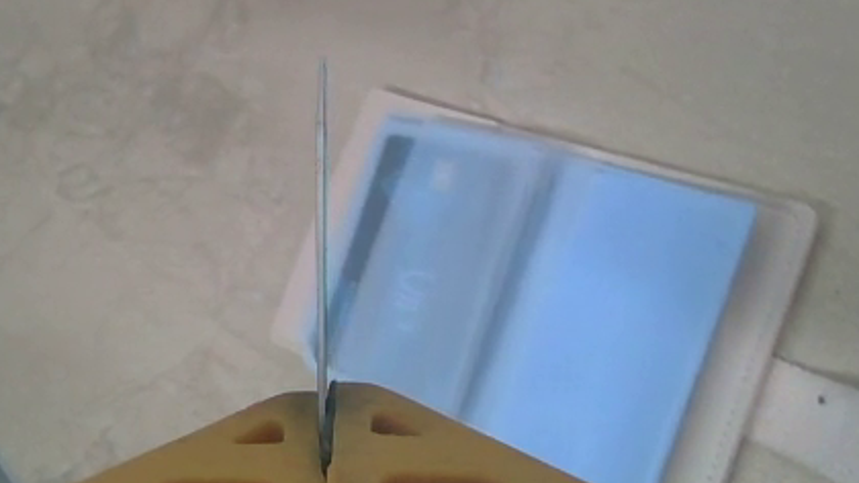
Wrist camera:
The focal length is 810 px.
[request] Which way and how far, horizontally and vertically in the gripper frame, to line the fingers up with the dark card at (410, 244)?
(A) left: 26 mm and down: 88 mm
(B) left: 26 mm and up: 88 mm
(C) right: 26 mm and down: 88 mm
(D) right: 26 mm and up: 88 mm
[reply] C
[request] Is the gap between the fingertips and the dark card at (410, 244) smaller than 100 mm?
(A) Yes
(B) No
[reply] B
